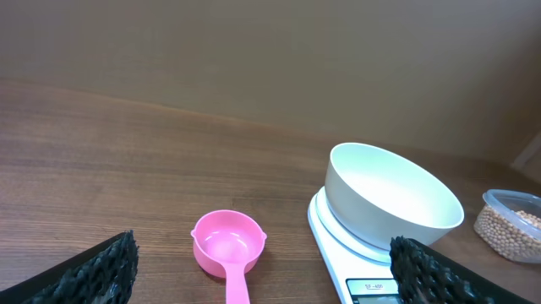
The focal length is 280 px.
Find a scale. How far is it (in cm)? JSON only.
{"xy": [357, 262], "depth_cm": 31.3}
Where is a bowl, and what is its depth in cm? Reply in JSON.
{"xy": [391, 202], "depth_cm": 40.6}
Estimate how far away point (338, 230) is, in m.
0.331
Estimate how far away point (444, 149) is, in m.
0.813
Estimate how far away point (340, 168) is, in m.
0.391
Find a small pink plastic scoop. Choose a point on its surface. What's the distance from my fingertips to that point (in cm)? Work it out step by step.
Where the fingertips would meet: at (268, 249), depth ≈ 9.5 cm
Small pink plastic scoop: at (230, 236), depth ≈ 31.3 cm
Forward = object depth − fingertip depth = 31.3 − 9.5 = 21.8 cm
Right of the fingertips ≈ -4.5 cm
Down from the fingertips ≈ 6.2 cm
Distance = √(forward² + right² + down²) = √(21.8² + (-4.5)² + 6.2²) = 23.1 cm
